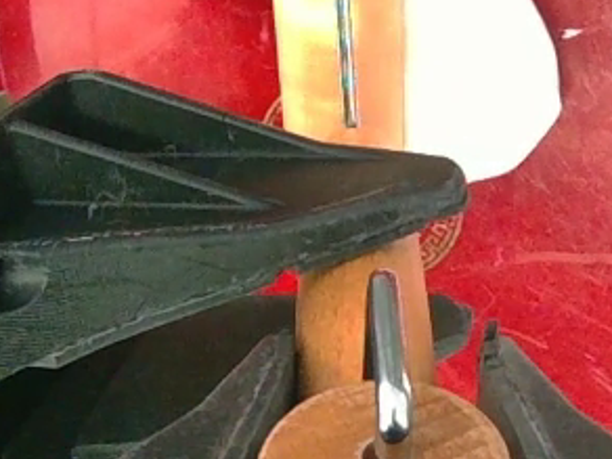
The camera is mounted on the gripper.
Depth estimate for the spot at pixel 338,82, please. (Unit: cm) About 19.1 centimetres.
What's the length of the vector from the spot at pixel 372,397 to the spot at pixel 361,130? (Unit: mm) About 97 millimetres.
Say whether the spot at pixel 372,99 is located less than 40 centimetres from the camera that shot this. Yes.
